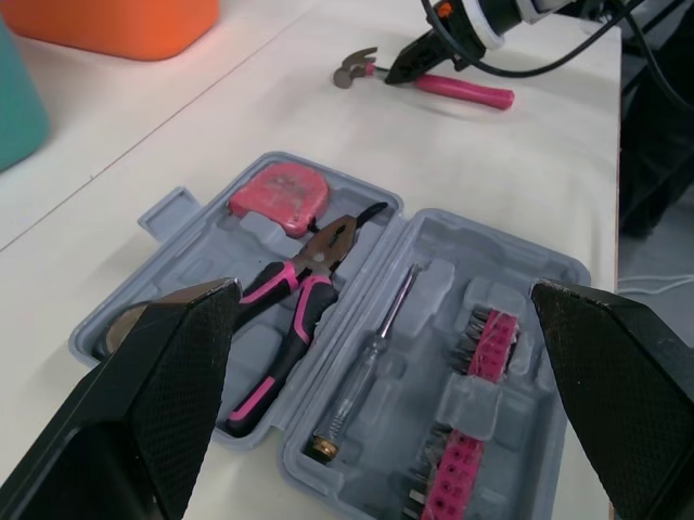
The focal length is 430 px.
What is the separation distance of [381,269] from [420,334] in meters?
0.047

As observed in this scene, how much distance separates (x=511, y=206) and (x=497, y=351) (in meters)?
0.139

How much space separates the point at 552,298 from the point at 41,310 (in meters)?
0.284

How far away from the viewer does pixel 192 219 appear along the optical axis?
284mm

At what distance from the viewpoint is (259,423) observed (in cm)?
20.6

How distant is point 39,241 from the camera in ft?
0.969

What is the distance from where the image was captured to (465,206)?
0.329m

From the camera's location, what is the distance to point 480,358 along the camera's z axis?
0.763 feet

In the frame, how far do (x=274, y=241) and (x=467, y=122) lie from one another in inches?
9.10

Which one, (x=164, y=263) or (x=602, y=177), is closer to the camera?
(x=164, y=263)

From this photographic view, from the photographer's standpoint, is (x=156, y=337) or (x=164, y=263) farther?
(x=164, y=263)

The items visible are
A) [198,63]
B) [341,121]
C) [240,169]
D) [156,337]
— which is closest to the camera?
[156,337]

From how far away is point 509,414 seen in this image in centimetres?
22.0

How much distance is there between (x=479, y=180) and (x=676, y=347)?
30.1cm

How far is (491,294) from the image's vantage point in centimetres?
26.2

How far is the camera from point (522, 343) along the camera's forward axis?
242 mm

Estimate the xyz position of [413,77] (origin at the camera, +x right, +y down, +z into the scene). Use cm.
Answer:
(6.6, -18.2, 43.0)

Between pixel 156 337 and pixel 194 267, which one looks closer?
pixel 156 337

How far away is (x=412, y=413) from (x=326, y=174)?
0.602 feet

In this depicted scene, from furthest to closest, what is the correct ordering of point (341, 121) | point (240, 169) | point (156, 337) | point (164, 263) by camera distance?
point (341, 121) > point (240, 169) > point (164, 263) > point (156, 337)

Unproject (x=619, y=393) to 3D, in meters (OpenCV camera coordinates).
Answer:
(0.045, 0.022, 0.070)

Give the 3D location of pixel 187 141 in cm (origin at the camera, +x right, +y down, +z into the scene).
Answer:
(-14.1, -10.3, 37.4)

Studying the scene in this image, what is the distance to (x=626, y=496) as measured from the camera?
0.223 ft
